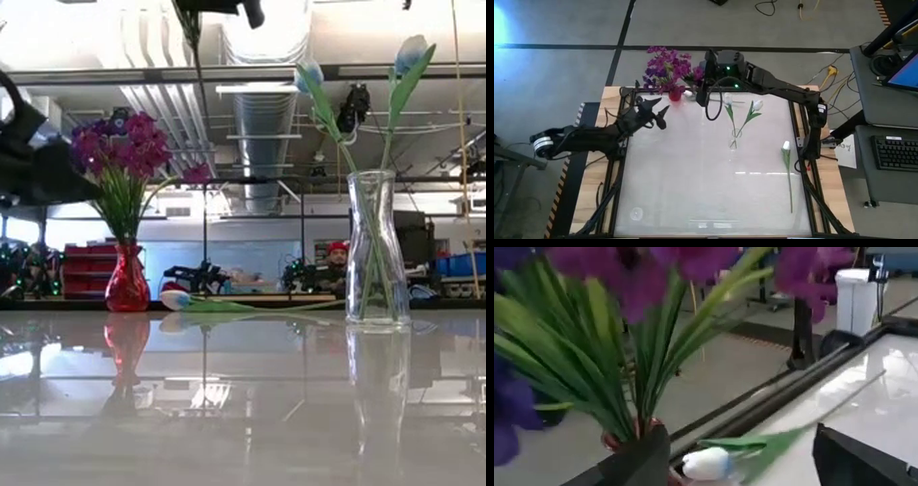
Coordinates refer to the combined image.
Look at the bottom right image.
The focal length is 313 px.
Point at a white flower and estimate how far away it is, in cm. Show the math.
Position in the image: (707, 464)
Endpoints: (682, 464), (731, 464)
Size in pixels = 731 - 682 = 49 px
Physical size ≈ 4.8 cm
Depth = focal length · physical size / size in pixels = 313 · 4.8 / 49 = 30.7 cm
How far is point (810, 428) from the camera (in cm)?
38.4
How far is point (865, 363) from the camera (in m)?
0.532
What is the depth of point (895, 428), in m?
0.368
